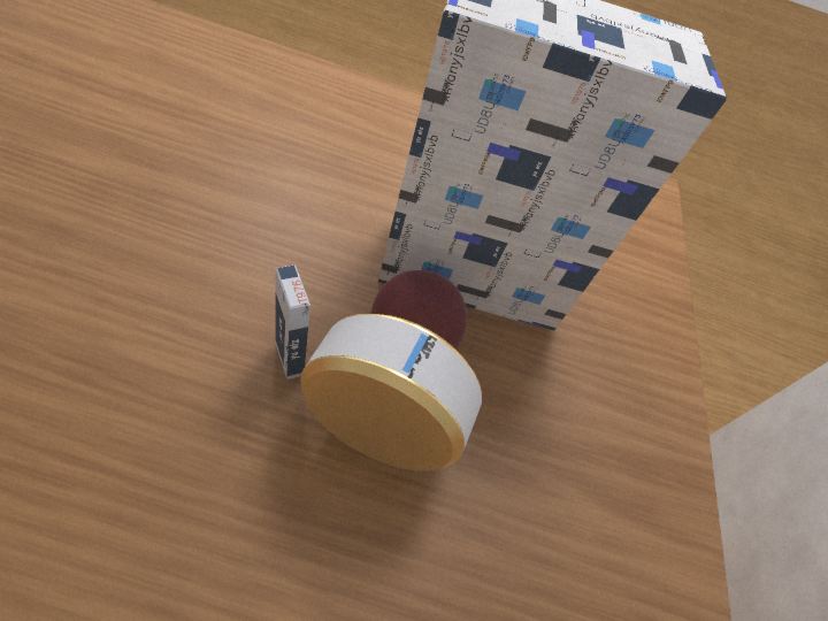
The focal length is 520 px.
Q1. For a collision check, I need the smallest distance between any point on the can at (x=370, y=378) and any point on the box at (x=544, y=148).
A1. 79 mm

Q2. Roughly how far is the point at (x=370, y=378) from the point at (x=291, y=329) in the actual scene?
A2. 61 mm

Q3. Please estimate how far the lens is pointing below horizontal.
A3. 51°

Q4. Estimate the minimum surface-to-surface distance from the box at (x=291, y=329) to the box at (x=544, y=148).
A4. 73 mm

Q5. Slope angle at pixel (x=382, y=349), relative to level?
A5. 14°

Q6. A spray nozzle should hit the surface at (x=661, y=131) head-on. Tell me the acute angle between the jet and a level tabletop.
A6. 0°

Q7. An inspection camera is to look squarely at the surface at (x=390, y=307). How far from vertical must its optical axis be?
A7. 51°

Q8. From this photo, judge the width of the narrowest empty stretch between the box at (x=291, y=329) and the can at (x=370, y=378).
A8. 9 mm

